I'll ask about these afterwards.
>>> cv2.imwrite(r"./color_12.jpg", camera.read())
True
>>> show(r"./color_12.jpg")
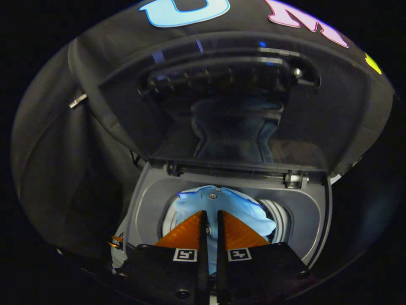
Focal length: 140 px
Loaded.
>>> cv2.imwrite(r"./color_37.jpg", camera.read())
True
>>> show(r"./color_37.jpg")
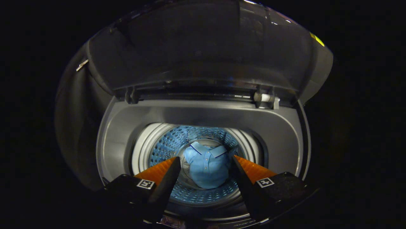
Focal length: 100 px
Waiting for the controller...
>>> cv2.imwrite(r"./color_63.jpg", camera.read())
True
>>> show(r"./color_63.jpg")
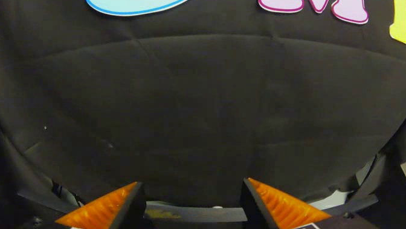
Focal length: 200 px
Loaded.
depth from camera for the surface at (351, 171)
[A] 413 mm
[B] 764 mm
B
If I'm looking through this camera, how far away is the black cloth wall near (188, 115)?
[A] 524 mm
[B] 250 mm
A
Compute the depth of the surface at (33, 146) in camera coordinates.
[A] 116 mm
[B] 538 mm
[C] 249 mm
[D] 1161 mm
B
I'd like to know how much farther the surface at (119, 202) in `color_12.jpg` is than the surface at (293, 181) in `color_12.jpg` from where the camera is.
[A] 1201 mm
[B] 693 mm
B
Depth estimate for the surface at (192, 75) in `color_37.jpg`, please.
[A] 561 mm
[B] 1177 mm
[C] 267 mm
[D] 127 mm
D
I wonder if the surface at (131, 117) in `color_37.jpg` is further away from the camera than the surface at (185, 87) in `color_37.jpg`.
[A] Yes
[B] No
A
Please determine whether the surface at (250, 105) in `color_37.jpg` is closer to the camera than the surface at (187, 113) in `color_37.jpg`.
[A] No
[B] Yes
B
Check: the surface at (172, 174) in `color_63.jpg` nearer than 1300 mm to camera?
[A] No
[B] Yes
B
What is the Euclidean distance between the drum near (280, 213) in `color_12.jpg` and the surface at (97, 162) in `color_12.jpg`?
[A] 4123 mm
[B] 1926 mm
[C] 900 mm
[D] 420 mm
C
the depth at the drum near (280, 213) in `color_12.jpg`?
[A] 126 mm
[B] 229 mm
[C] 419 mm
B
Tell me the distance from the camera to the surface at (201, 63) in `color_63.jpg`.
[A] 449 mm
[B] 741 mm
A
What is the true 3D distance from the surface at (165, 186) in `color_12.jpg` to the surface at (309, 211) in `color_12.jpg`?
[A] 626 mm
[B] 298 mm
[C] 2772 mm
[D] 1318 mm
B
